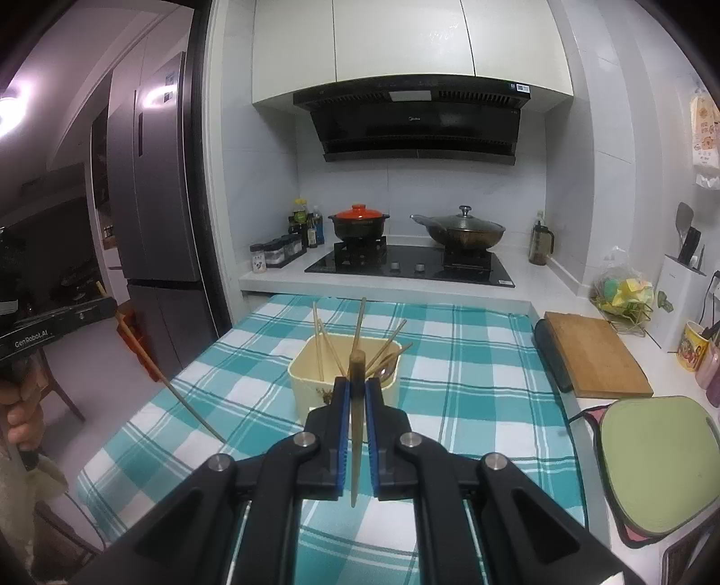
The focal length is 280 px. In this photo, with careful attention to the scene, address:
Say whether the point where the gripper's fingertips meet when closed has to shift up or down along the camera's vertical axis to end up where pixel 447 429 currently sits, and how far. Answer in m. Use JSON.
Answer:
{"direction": "down", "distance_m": 0.162}

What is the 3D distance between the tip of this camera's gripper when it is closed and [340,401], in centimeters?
2.0

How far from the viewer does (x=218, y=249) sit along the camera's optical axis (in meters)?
0.889

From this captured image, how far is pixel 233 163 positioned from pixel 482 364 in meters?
1.041

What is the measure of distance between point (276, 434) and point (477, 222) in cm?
90.5

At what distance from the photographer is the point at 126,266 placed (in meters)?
1.200

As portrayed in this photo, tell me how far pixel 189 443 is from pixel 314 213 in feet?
3.845

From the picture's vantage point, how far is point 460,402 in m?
0.471

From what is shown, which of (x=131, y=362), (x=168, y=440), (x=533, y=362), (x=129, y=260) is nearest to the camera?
(x=168, y=440)

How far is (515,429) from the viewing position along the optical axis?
392 mm

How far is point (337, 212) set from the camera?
1358 millimetres

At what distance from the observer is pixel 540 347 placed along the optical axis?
0.566m

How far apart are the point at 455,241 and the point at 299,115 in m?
1.042

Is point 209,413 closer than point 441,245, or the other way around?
point 209,413

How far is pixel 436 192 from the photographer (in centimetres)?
117.2

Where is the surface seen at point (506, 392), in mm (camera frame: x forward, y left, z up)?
(475, -299, -161)

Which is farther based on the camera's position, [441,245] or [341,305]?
[441,245]

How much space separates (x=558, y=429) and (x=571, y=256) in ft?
2.387

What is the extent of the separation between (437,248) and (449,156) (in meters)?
0.441

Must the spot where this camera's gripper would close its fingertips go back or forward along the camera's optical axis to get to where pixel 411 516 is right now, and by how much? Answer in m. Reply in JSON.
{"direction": "forward", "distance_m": 0.159}

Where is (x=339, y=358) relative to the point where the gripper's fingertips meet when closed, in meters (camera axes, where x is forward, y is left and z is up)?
(0.358, 0.028, -0.047)

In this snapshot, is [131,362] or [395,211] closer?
[395,211]

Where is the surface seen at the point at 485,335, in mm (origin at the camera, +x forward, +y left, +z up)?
(666, -340, -61)

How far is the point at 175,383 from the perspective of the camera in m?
0.537

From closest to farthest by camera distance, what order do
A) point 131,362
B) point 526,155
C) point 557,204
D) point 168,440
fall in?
point 168,440 → point 557,204 → point 526,155 → point 131,362

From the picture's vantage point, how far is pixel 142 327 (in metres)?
1.402

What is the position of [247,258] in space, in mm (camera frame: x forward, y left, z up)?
(1029, 429, 209)
